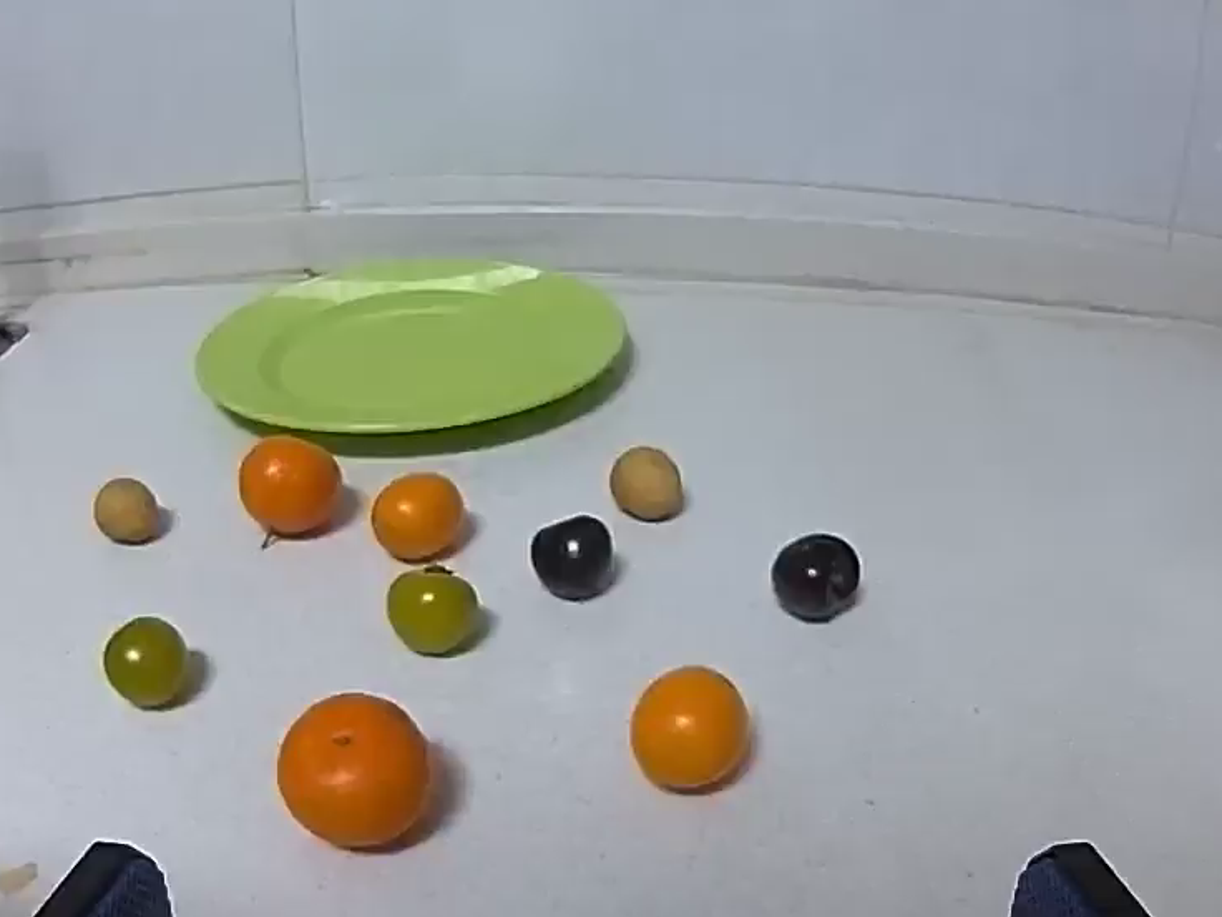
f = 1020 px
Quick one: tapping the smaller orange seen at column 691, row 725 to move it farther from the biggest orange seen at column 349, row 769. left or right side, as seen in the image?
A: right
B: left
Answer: B
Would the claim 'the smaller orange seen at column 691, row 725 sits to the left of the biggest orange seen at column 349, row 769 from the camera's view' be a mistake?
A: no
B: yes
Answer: B
